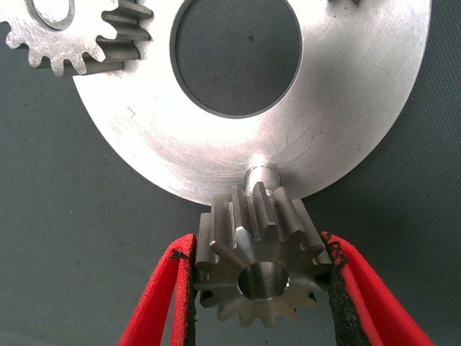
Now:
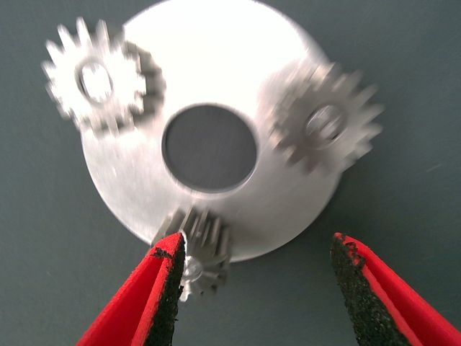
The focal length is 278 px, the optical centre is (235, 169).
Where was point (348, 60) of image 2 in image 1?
out of view
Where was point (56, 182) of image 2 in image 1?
[11, 107]
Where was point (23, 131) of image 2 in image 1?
out of view
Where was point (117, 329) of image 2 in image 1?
on the gripper
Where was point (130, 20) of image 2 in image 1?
out of view
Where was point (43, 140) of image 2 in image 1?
out of view
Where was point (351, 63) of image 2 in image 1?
out of view
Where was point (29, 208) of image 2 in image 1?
out of view
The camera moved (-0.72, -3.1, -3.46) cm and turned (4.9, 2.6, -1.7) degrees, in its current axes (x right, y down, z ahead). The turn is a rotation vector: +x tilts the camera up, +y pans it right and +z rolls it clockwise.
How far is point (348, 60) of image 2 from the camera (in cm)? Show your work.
Same point in image 1: out of view, so can't triangulate
Depth by eye ≈ 13.1 cm
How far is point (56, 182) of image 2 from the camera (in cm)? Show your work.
Same point in image 1: (11, 107)
Lens distortion: small
With the camera's turn undone = (11, 107) rotated by (-4.9, -2.6, 1.7) degrees = (-5, 123)
Shift in x = -5 − 56 = -61 px
Pixels from centre = -5 − 235 = -240 px
Depth = (focal length × move right − pixels from centre × move ahead) ÷ shift = (278 × (-0.72) − (-240) × (-3.46)) ÷ (-61) = (-200.16 − 830.4) ÷ (-61) = -1030.56 ÷ (-61) = 16.9 cm
